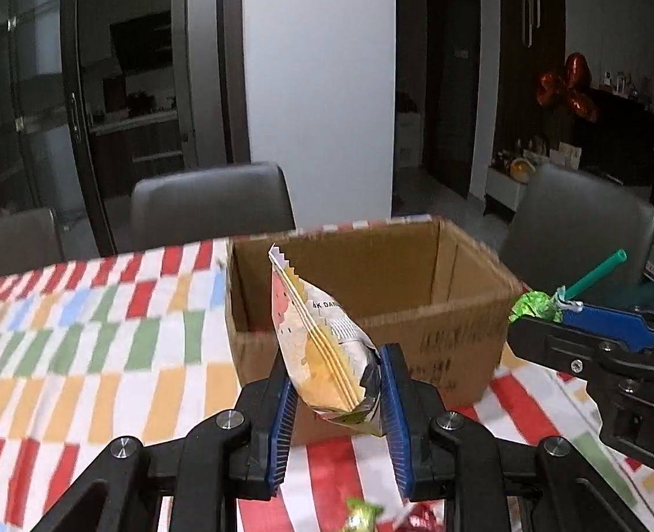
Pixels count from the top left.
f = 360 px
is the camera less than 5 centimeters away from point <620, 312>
No.

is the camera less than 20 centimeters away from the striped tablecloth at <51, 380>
No.

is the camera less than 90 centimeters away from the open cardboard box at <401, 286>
Yes.

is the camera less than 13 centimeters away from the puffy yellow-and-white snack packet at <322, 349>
Yes.

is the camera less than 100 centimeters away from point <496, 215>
No.

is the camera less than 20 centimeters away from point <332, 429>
No.

